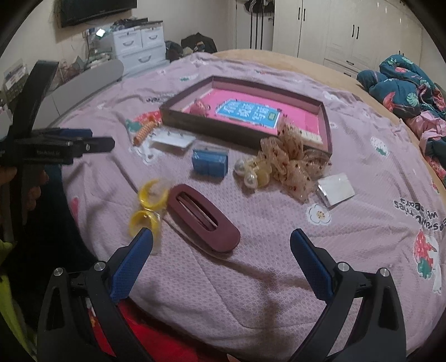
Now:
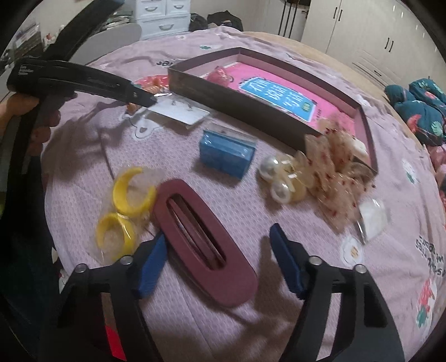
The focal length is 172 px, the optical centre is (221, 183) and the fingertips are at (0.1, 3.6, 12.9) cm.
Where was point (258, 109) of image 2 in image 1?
[230, 129]
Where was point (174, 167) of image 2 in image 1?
[177, 177]
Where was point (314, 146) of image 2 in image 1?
[266, 145]
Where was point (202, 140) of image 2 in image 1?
[193, 156]
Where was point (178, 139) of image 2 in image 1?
[176, 159]
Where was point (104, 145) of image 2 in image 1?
[123, 171]
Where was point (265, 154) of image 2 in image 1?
[237, 158]
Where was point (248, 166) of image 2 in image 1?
[226, 168]
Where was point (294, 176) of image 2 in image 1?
[256, 168]
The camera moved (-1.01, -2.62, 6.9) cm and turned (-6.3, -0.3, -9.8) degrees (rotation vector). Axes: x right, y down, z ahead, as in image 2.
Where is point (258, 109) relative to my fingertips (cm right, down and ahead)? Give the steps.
Same point in image 1: (230, 129)
Lens distortion: too large to triangulate
Estimated depth ~ 16.9 cm
Right of the camera ~ 3.9 cm
Down from the camera ~ -7.9 cm
Offset = (right, down, depth) - fingertips = (3.9, -7.9, 16.9) - (0.1, 3.6, 12.9) = (3.8, -11.5, 4.0) cm
Between the fingers? no
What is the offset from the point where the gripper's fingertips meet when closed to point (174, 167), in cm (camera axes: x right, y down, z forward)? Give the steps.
Same point in image 1: (177, 177)
Lens distortion: too large to triangulate
Estimated depth ~ 14.5 cm
Right of the camera = (x - centre x) * depth / focal length = (174 - 221) * 14.5 / 172 = -4.0 cm
Down from the camera = (y - centre y) * depth / focal length = (167 - 183) * 14.5 / 172 = -1.3 cm
Offset = (right, down, depth) - fingertips = (-4.0, -1.3, 14.5) - (0.1, 3.6, 12.9) = (-4.1, -4.9, 1.6) cm
Between the fingers? no
